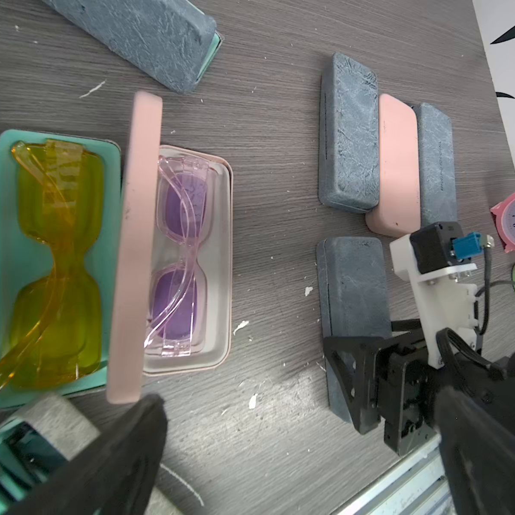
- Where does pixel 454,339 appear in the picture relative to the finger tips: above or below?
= Above.
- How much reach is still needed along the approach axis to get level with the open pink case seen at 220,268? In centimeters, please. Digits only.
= 15
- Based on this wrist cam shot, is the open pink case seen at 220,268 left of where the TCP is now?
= Yep.
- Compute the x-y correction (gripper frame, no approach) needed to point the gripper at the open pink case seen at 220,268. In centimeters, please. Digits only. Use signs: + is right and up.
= (-7, -4)
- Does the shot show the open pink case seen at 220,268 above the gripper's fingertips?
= Yep.
